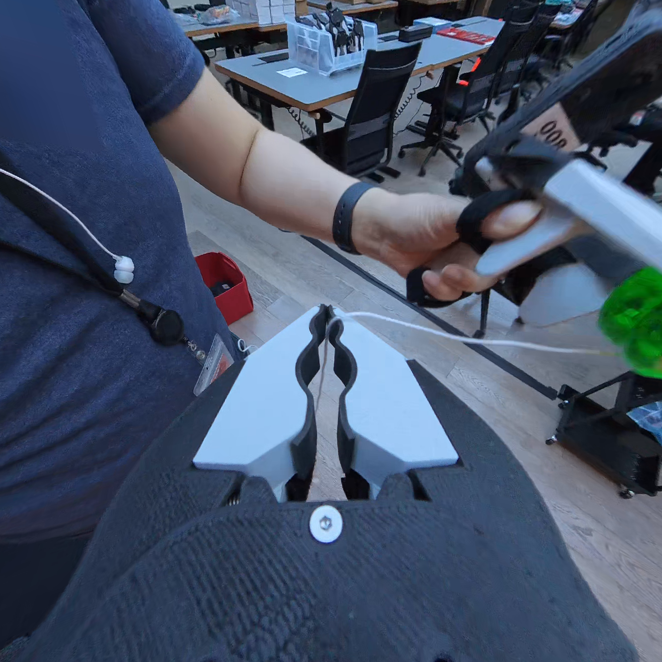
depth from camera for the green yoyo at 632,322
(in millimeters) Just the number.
107

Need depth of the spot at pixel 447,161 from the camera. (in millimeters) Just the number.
2862

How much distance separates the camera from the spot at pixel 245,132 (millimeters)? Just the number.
305

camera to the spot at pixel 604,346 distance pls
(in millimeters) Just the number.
1667

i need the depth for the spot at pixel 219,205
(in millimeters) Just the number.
2218

